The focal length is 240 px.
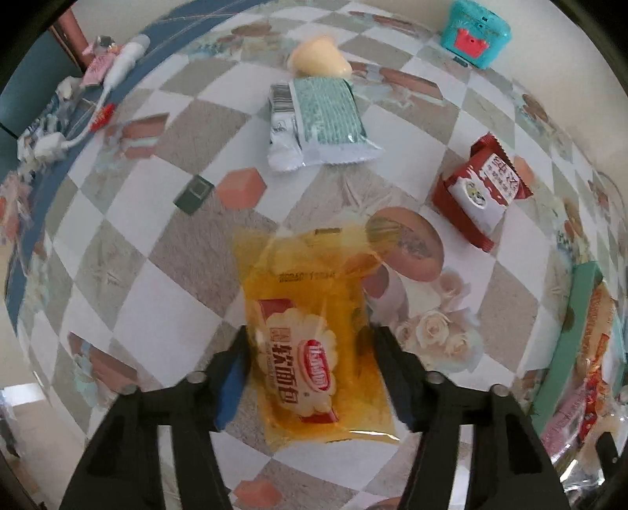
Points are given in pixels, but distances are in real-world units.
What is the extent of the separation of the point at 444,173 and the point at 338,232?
0.091 m

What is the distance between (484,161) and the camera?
11.7 cm

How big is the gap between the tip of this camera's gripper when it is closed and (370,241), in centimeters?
6.0

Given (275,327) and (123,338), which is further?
(123,338)

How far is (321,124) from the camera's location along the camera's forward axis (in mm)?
114

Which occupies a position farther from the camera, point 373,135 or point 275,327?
point 373,135

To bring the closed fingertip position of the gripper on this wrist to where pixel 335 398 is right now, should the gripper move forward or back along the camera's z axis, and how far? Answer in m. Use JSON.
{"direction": "back", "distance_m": 0.042}

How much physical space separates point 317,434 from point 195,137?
0.197 metres

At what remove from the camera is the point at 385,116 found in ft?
0.483

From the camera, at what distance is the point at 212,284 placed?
0.127 meters

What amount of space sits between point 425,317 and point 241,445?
13.4 cm

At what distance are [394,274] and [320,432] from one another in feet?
0.296

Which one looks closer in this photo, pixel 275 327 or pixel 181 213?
pixel 275 327

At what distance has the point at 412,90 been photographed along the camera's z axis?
0.154 m

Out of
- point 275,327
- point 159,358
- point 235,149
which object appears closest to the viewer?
point 275,327

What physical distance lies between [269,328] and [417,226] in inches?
4.06

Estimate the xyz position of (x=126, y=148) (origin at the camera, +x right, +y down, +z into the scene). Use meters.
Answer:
(-0.161, -0.105, 0.141)

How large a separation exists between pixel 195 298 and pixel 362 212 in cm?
10.8

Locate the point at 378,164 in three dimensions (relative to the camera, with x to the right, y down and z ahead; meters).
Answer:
(0.042, -0.067, 0.140)

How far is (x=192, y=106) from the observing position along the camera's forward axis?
0.481ft

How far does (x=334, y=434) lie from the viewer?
0.087 metres

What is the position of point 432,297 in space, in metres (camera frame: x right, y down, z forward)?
(0.070, 0.016, 0.129)

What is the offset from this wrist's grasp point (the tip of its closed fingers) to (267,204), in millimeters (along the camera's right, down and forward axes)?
(-26, -72, 4)

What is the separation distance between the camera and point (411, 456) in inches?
4.44

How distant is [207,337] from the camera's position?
12.3 cm

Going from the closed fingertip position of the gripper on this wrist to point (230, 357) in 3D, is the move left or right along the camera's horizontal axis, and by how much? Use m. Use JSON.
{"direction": "left", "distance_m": 0.032}

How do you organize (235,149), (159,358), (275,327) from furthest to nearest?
1. (235,149)
2. (159,358)
3. (275,327)
